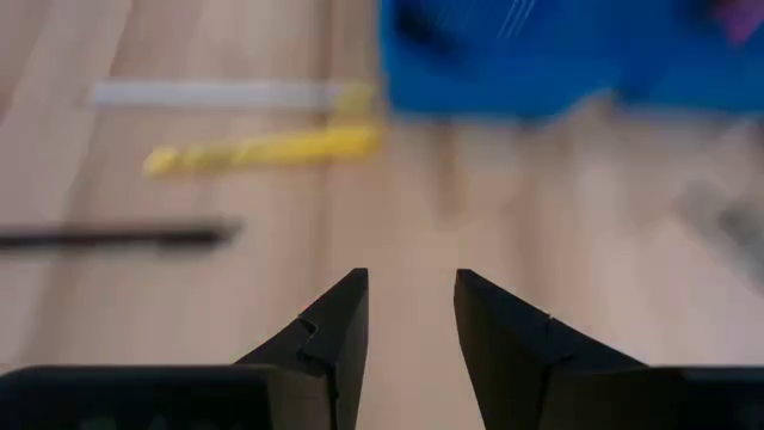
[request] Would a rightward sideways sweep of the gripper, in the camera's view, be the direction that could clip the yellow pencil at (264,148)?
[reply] No.
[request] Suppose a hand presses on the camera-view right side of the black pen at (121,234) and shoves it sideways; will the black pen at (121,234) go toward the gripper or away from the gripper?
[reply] Away from the gripper.
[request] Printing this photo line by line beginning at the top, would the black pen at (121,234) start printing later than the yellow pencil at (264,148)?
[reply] Yes.
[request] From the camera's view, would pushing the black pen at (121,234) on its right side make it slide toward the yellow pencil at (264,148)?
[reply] No.
